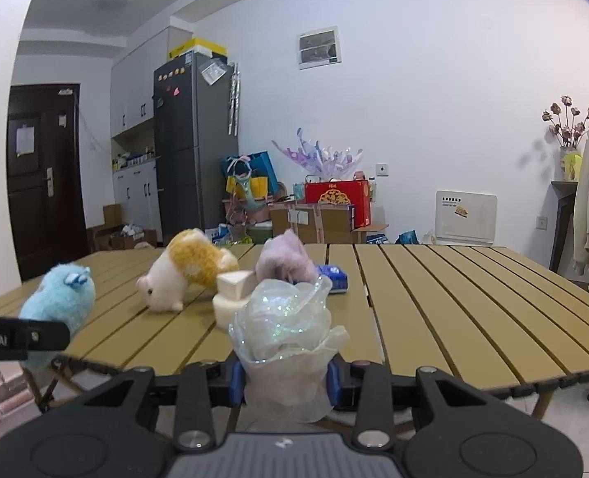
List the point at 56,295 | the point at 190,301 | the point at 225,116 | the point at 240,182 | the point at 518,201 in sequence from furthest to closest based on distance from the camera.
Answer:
the point at 225,116
the point at 240,182
the point at 518,201
the point at 190,301
the point at 56,295

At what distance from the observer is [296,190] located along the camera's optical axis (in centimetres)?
215.5

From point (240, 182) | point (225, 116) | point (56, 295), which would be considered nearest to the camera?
point (56, 295)

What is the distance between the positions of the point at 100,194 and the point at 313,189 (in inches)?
107.35

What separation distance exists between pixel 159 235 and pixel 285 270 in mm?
2956

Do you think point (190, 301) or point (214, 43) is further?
point (214, 43)

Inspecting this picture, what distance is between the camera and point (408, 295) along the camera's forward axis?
1.272 ft

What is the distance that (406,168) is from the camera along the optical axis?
2.008 meters

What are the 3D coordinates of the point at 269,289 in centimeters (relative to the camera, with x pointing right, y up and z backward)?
(-1.0, -2.0, -12.2)

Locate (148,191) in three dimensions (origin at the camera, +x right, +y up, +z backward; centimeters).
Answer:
(-151.5, 53.7, -291.8)

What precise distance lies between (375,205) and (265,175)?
2.783 ft

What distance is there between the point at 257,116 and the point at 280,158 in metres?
0.474

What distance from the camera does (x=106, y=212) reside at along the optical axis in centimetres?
316.6

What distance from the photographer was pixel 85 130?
111.05 inches

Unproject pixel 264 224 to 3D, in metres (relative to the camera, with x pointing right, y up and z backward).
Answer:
(-0.221, 0.114, -2.292)

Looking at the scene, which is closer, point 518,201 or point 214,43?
point 518,201

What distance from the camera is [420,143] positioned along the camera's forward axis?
6.318 ft

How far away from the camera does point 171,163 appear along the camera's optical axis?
2.324 m

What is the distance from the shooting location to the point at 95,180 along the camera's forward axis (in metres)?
3.042

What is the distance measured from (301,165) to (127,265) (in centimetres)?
177.6

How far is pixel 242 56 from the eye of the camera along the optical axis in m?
2.431

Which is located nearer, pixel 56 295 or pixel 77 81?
pixel 56 295

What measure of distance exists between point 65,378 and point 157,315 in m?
0.196
